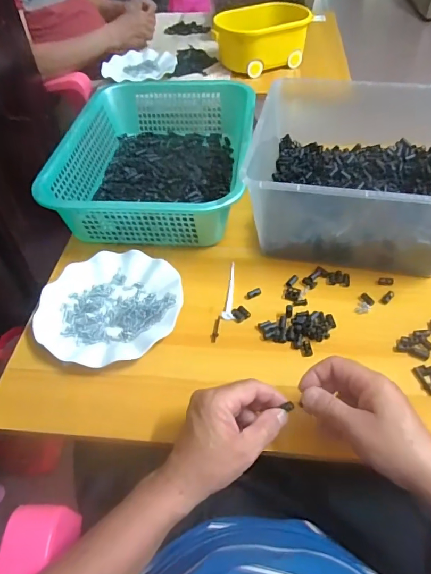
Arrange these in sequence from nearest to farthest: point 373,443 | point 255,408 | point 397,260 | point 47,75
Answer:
point 373,443 → point 255,408 → point 397,260 → point 47,75

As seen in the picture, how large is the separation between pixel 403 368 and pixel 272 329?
0.154 meters

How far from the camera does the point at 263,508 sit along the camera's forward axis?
1.454 ft

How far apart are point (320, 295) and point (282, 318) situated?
2.71 inches

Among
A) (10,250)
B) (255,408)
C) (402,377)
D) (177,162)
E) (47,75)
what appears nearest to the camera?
(255,408)

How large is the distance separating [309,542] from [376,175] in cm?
52.0

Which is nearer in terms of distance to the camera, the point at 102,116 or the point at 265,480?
the point at 265,480

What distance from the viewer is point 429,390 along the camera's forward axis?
46.1 cm

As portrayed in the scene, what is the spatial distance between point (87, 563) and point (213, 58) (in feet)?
3.642

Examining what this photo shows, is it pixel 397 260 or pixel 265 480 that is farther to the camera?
pixel 397 260

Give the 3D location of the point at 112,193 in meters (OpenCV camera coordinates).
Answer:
(-0.177, -0.159, 0.718)

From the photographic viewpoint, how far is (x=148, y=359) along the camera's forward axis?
50.2 cm

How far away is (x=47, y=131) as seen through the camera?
1044 millimetres

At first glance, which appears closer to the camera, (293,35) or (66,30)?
(293,35)

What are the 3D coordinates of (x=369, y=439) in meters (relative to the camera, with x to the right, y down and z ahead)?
(0.127, 0.126, 0.347)

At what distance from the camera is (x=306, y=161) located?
69.8cm

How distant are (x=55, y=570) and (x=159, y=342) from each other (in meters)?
0.248

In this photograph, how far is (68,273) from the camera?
0.583 metres

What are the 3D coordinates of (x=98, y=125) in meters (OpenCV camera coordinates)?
(-0.213, -0.294, 0.765)

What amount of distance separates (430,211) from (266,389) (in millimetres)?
344

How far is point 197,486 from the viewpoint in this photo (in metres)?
0.357

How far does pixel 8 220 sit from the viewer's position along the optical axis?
2.986ft

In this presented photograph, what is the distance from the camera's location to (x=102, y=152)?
776mm
